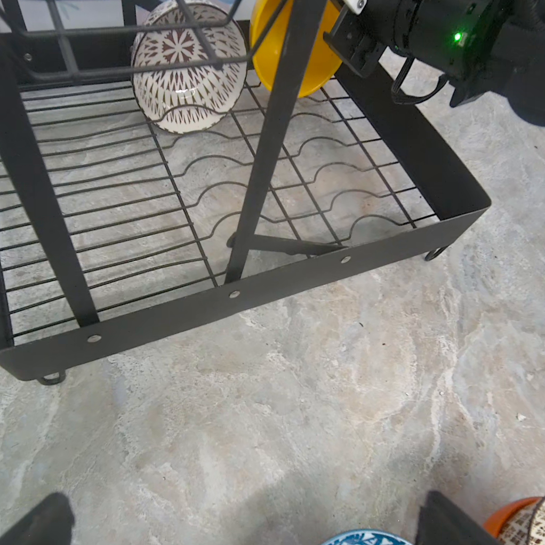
Is it false that the black dish rack at pixel (x=131, y=231) sits right of the photo's centre? -> Yes.
Relative to the patterned bowl at pixel (x=185, y=98), is the camera's pointing error a leftward one? -> No.
